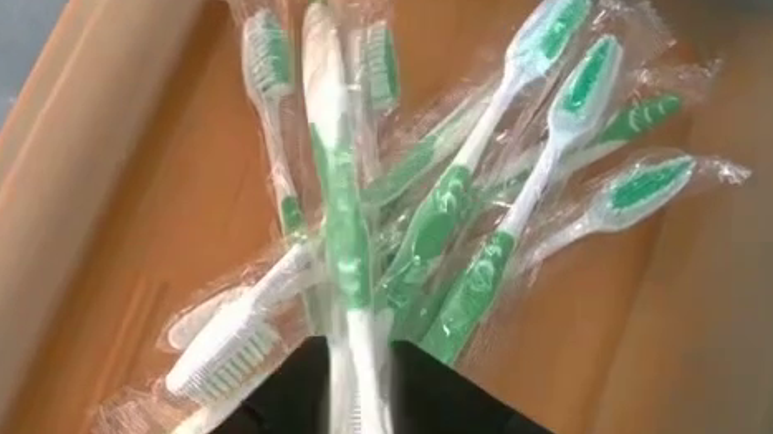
TCP to the green toothbrush at (341, 292) along tool axis	3.6 cm.
left-right and up-down from the tool axis to the green toothbrush at (341, 292)	Left 0.2 cm and up 0.4 cm.
